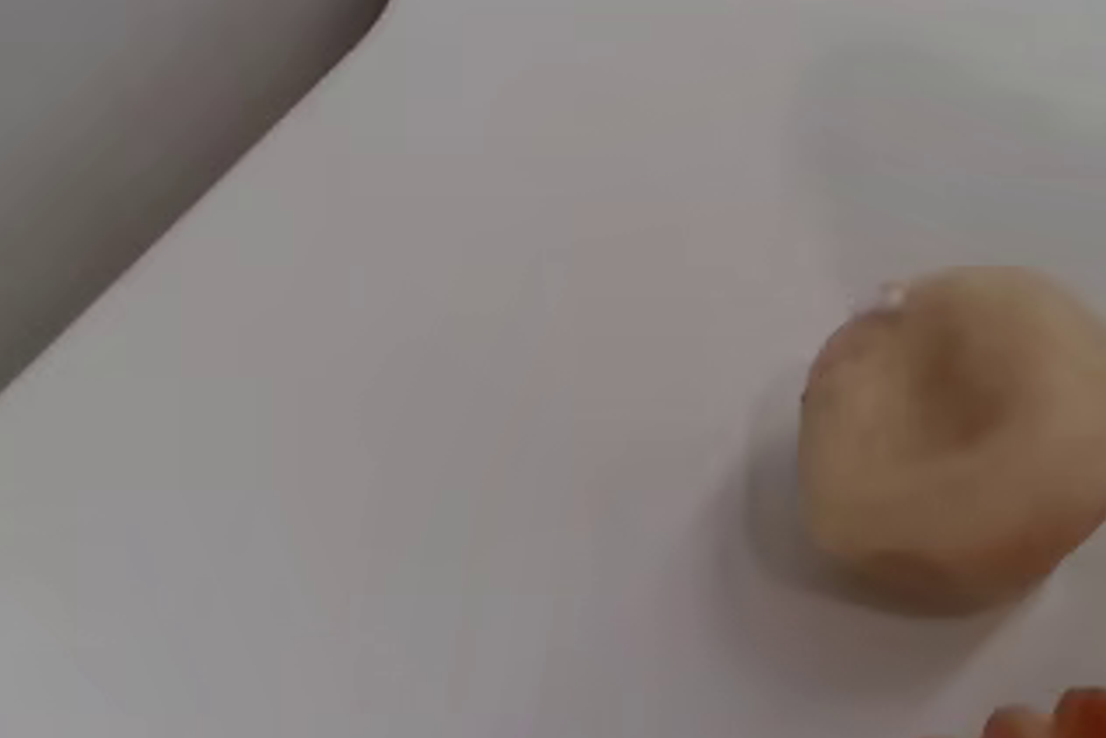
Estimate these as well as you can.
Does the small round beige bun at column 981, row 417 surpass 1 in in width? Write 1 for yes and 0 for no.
1

